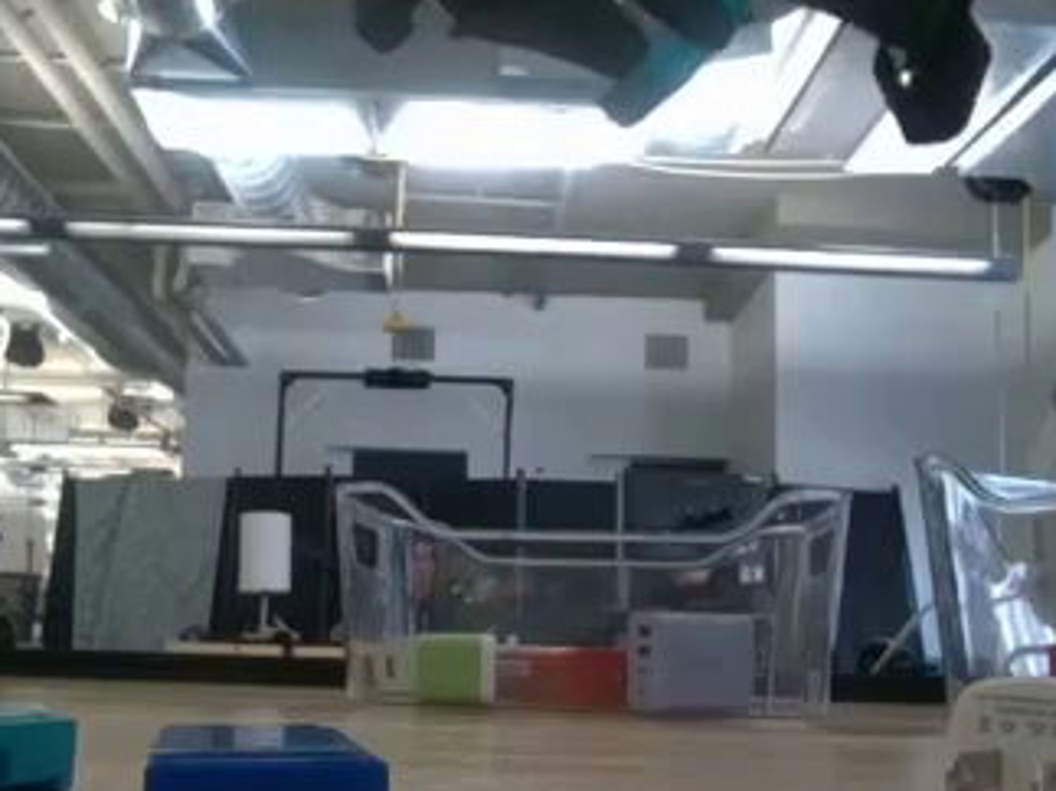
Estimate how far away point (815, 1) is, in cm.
39.4
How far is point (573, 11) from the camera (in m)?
0.387
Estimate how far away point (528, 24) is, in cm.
37.9
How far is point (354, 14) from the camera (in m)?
0.411
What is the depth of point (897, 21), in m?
0.391
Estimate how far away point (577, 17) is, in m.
0.388
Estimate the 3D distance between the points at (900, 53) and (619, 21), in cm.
10.8
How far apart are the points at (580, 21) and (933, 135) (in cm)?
15.1
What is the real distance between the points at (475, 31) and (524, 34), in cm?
1.8
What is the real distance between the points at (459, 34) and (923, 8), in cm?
16.8
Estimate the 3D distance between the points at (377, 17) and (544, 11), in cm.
6.4
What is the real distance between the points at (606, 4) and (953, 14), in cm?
13.7
